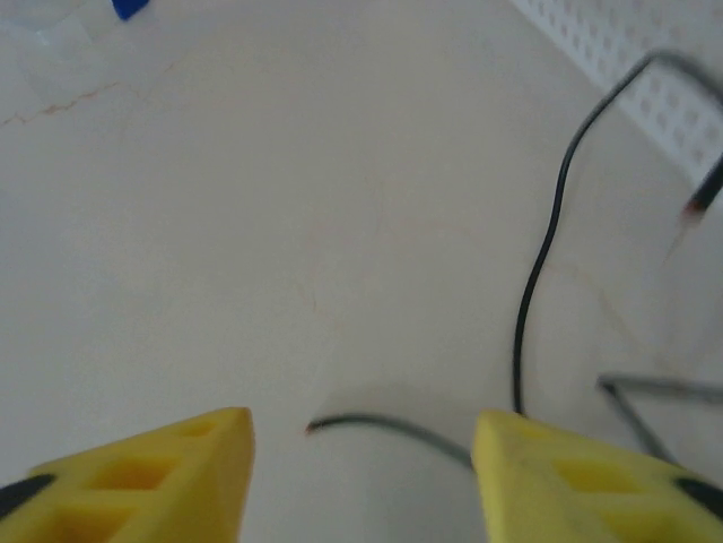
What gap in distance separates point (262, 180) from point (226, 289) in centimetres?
6.1

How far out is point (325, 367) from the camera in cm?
17.6

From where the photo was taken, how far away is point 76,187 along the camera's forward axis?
0.228 meters

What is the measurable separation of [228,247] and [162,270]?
0.104 feet

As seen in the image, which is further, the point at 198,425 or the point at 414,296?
the point at 414,296

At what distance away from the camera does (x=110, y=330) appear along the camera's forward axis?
18.9cm

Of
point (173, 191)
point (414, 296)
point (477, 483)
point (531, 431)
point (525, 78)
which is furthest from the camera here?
point (525, 78)

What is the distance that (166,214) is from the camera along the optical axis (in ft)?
0.709

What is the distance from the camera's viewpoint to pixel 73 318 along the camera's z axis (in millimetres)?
193

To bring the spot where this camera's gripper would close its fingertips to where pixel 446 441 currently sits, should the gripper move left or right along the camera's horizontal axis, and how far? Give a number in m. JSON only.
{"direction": "right", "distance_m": 0.030}

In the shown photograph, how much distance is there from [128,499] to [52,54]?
0.319m

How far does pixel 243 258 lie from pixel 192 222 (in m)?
0.035

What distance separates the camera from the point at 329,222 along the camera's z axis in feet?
0.684

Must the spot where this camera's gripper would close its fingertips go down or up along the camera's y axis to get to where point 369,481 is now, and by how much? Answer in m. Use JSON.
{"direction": "down", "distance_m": 0.040}

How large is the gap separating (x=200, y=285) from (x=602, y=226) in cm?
18.2

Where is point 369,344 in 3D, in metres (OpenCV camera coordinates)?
(0.004, 0.029, 0.180)

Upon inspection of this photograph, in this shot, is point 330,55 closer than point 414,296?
No

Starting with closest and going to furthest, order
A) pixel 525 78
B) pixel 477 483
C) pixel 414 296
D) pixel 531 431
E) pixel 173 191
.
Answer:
pixel 531 431 → pixel 477 483 → pixel 414 296 → pixel 173 191 → pixel 525 78

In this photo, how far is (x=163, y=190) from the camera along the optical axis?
0.732 ft

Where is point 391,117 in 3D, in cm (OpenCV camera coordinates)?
(1.7, -8.3, 23.7)

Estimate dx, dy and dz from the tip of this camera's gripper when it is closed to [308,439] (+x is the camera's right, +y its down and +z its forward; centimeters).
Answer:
(-2.0, 2.8, 7.0)

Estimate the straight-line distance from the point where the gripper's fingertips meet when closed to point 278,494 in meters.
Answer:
0.082

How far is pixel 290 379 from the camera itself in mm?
175

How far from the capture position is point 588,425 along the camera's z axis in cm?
16.0

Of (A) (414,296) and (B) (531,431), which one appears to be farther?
(A) (414,296)

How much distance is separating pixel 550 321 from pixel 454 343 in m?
0.040

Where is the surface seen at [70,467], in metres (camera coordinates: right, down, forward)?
(-0.044, 0.030, 0.067)
